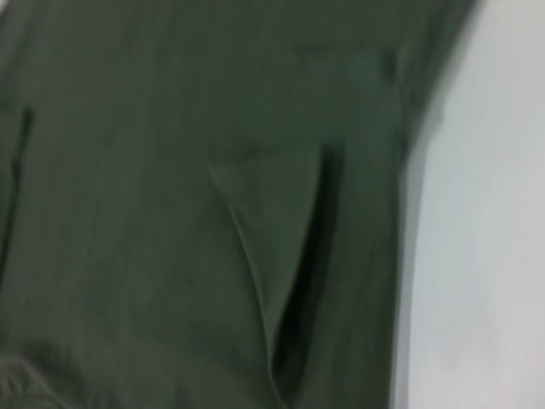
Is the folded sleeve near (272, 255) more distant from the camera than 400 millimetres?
No.
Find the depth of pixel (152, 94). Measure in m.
0.410 metres.
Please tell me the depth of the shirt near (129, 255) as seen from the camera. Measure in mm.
373 millimetres.
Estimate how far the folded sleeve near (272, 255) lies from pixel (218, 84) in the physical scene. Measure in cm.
14.1 centimetres.
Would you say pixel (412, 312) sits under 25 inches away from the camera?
Yes.
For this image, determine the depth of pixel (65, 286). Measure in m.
0.400 metres.
